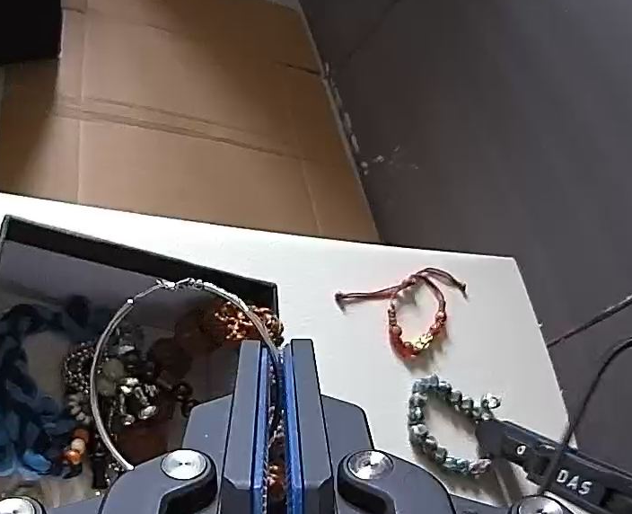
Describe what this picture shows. A gripper holds a silver-coloured hoop over an open dark box of jewelry on a white surface, with a red bracelet and a greenish beaded bracelet lying to the right.
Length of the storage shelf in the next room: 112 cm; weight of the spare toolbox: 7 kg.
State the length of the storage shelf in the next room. The storage shelf is 112 cm long.
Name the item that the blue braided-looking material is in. The open dark box.
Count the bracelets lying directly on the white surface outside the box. There are two bracelets on the white surface.
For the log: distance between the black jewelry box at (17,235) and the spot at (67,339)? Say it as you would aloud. Six centimetres.
